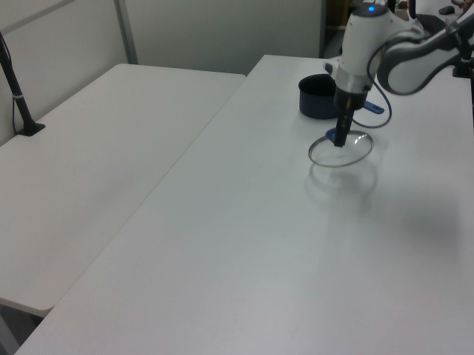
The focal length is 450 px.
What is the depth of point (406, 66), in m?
0.870
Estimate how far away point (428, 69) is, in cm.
87.0
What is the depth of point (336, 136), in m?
1.109
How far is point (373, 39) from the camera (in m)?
0.937
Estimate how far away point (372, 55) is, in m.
0.964
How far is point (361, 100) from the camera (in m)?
1.060
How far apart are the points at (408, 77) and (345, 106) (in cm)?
20.6
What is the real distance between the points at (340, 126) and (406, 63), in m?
0.242
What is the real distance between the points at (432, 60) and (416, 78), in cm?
4.2
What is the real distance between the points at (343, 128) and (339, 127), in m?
0.009
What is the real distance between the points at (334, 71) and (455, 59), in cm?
27.1
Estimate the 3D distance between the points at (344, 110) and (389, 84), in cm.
18.2
